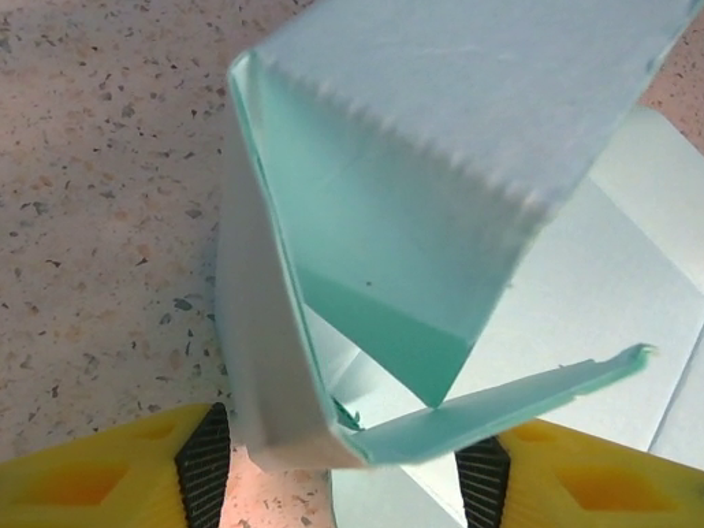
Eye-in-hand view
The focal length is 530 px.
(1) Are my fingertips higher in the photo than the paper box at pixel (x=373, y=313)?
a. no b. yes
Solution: a. no
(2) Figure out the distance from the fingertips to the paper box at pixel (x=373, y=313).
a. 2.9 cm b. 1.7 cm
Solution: a. 2.9 cm
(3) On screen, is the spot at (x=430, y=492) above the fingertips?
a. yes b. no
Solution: b. no
